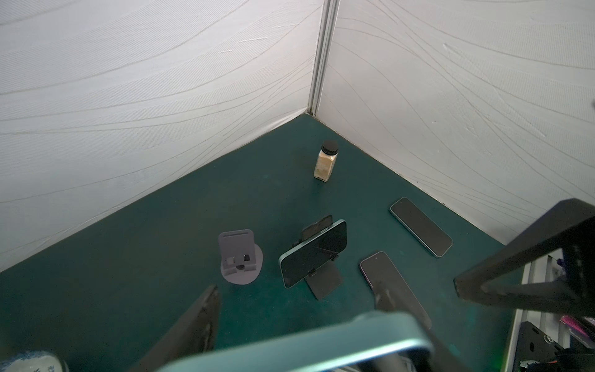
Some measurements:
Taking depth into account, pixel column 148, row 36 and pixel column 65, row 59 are 11.9 cm apart.
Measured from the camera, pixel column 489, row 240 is 51.7 cm away.
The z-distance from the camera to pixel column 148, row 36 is 35.0 cm.
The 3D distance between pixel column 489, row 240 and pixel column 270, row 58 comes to 70.9 cm.
